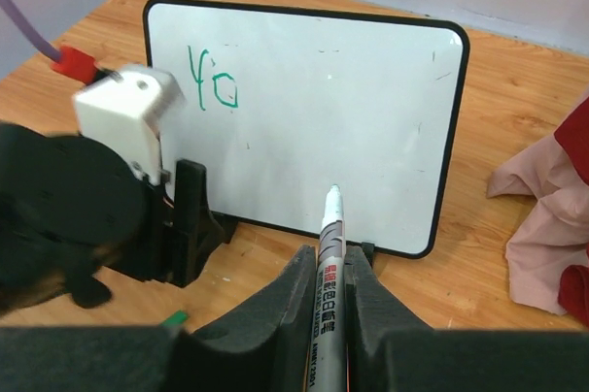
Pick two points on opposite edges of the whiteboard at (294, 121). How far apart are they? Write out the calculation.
Physical span ≈ 21.0 cm
Opposite edges: (281, 229), (309, 10)
Span in the image = √((309 − 281)² + (229 − 10)²) = 221 px
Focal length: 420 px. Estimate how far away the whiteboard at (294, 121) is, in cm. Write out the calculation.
Depth = focal length × physical span / span in the image = 420 × 21.0 / 221 = 39.9 cm
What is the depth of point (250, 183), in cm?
42.0
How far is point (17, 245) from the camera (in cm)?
17.7
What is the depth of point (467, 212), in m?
0.454
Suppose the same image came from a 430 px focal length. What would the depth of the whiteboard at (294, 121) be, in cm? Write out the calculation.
Depth = focal length × physical span / span in the image = 430 × 21.0 / 221 = 40.9 cm
